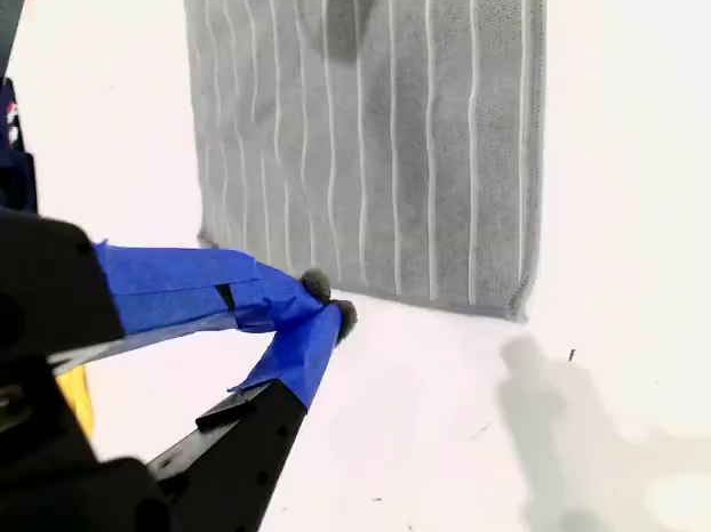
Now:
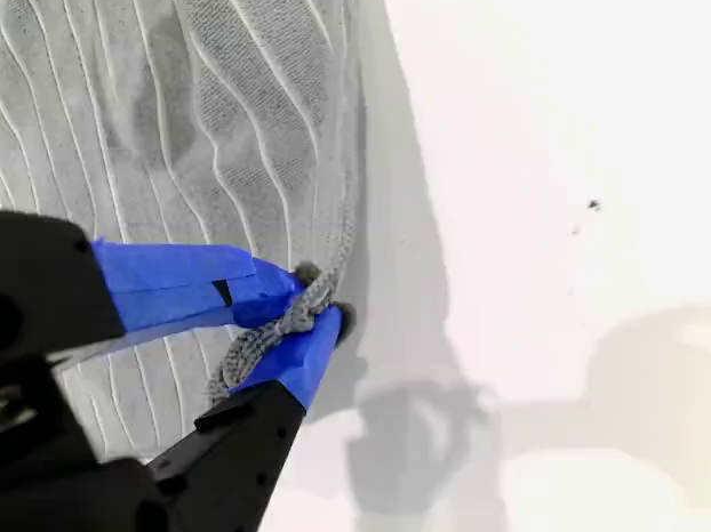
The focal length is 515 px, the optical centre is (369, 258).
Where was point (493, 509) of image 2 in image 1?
out of view
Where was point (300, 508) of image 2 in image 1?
[673, 356]
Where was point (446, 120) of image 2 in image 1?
out of view
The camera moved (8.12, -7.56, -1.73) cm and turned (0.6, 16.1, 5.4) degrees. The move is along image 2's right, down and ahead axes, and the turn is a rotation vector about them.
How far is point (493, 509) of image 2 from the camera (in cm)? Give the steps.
In image 1: out of view, so can't triangulate
Depth ≈ 18.1 cm
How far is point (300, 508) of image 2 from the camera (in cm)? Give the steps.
In image 1: (673, 356)
Lens distortion: small
Corrected for the turn = (673, 356) rotated by (-0.6, -16.1, -5.4) degrees = (509, 331)
Disparity in x = 509 − 300 = 209 px
Pixels from centre = 509 − 369 = 140 px
Depth = (focal length × move right − pixels from centre × move ahead) / disparity = (515 × 8.12 − 140 × (-1.73)) / 209 = (4181.8 − (-242.2)) / 209 = 4424 / 209 = 21.2 cm
